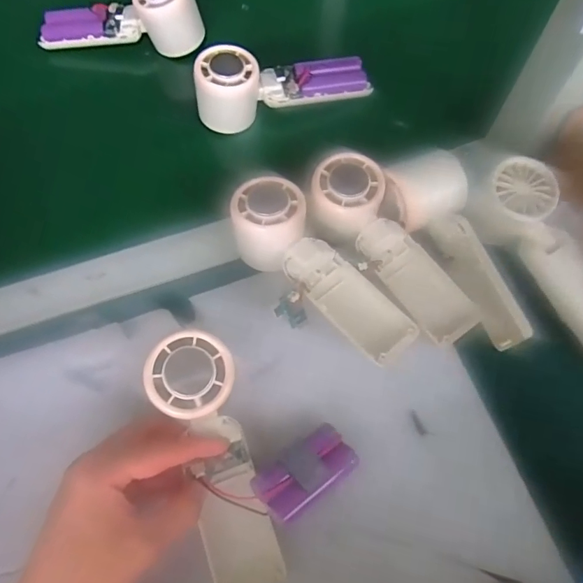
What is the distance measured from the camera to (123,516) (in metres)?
0.258

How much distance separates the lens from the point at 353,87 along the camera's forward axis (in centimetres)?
44.6

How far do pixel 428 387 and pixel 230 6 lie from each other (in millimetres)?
438

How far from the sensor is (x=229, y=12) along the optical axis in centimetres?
50.0

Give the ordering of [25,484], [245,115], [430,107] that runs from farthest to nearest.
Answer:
[430,107] → [245,115] → [25,484]

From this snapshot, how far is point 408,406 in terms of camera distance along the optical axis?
33.7 cm

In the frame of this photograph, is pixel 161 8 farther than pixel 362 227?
Yes

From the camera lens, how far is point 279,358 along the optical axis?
1.180 feet

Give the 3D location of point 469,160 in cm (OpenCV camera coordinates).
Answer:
(16.2, -11.9, 42.8)

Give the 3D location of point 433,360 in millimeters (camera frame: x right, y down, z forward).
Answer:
(102, 50, 341)

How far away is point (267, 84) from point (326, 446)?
31.8cm

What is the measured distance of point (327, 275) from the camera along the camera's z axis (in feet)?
1.159

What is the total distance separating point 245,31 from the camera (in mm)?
501

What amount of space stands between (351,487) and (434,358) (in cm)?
10.7

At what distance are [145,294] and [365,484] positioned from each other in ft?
0.744

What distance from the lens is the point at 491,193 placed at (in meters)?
0.355

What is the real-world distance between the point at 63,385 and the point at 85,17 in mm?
363

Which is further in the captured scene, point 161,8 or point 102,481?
point 161,8

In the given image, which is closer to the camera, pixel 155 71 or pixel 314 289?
pixel 314 289

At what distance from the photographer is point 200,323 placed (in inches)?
14.32

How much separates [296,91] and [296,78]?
0.036 feet

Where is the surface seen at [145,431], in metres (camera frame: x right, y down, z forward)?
(-0.095, 0.091, 0.305)

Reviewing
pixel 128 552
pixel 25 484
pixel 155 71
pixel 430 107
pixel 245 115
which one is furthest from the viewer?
pixel 430 107
